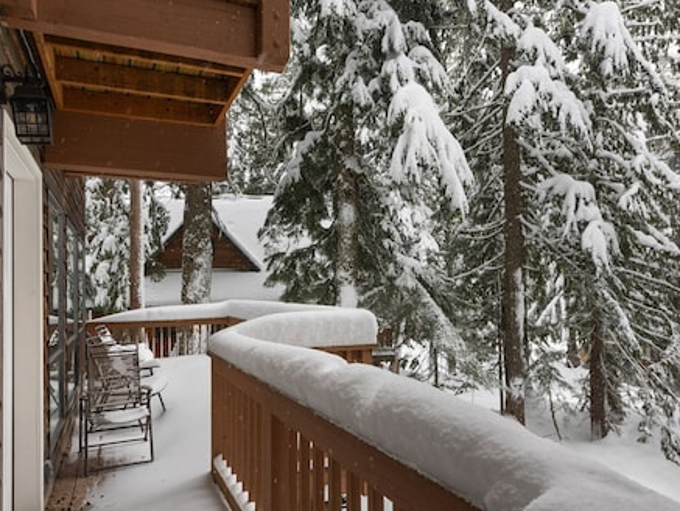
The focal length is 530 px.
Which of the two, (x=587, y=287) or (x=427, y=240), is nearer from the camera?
(x=587, y=287)

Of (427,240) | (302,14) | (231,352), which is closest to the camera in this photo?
(231,352)

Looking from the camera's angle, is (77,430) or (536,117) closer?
(77,430)

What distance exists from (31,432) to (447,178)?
5.95m

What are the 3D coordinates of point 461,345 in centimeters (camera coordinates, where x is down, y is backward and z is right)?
(154, -933, 203)

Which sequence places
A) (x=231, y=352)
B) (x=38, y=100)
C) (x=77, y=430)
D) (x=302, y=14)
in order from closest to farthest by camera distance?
(x=38, y=100), (x=231, y=352), (x=77, y=430), (x=302, y=14)

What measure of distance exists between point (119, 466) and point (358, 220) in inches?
240

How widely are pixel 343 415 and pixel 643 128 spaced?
10286 millimetres

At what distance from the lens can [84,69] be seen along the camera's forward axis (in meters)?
2.95

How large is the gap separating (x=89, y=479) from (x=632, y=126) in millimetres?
9800

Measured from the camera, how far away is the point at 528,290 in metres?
10.1

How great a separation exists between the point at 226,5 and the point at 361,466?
212 centimetres

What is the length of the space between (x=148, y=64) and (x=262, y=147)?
10.3 metres

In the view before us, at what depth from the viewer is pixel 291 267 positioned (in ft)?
33.1

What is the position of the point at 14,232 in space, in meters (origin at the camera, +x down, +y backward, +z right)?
(-0.16, -3.47, -2.26)

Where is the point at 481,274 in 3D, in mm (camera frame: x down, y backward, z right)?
(374, -10204, 2575)

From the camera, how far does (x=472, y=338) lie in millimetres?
10209

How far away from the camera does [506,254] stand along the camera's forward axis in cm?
952

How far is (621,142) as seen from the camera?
9.51 meters

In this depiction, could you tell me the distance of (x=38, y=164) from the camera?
328 centimetres

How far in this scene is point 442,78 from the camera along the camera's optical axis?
8.62 metres

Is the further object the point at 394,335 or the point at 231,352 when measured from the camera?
the point at 394,335

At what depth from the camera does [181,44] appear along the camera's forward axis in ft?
7.90
